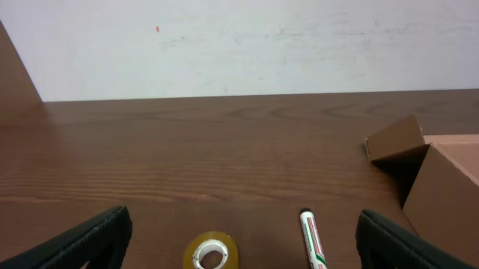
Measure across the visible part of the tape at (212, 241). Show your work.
Physical size ≈ 5.3 cm
Opposite edges: (185, 249), (237, 249)
Size in the image = 237 - 185 = 52 px
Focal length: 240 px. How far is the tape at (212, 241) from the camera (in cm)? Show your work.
Depth = focal length × physical size / size in the image = 240 × 5.3 / 52 = 24.5 cm
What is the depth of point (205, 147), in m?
0.429
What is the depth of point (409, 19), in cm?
49.1
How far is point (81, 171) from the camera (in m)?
0.388
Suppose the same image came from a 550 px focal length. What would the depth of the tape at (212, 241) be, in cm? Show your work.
Depth = focal length × physical size / size in the image = 550 × 5.3 / 52 = 56.1 cm
